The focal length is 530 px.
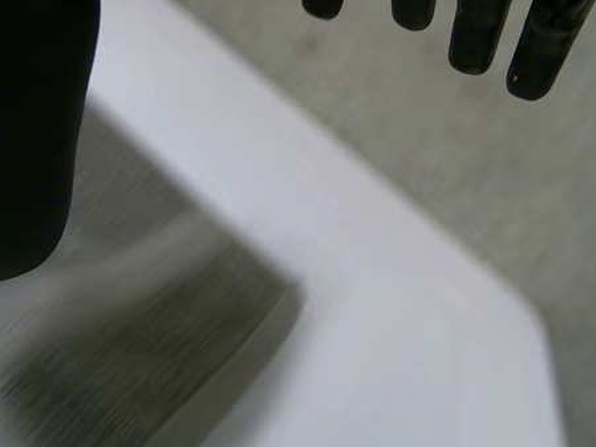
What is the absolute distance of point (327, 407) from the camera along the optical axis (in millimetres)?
317

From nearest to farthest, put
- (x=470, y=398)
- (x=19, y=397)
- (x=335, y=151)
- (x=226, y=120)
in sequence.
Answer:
(x=19, y=397) < (x=470, y=398) < (x=226, y=120) < (x=335, y=151)

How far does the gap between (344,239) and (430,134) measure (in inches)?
8.49

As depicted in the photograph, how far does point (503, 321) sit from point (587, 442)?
29.3 centimetres

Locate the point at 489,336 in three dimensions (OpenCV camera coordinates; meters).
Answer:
(0.195, 0.115, 0.529)

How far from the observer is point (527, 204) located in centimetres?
61.8

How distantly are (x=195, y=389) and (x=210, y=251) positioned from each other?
0.353 feet

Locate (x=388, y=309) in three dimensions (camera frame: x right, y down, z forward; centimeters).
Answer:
(7.7, 7.3, 44.5)

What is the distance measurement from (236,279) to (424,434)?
6.48 inches

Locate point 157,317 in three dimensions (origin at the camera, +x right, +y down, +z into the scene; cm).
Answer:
(-7.8, 5.2, 29.3)

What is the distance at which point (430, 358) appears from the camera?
16.92 inches

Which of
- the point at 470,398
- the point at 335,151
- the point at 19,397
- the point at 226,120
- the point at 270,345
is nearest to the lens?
the point at 19,397

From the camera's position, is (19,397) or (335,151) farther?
(335,151)

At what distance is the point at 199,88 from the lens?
0.54m

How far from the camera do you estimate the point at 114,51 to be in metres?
0.48

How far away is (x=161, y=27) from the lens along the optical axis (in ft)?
1.92

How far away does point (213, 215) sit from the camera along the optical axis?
0.39 meters

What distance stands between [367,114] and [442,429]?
1.269ft

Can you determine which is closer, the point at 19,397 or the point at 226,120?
the point at 19,397

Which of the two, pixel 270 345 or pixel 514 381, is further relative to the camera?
pixel 514 381

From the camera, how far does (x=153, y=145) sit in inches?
16.15

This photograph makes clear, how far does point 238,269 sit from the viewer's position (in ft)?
1.19

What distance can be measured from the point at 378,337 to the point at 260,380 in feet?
0.43
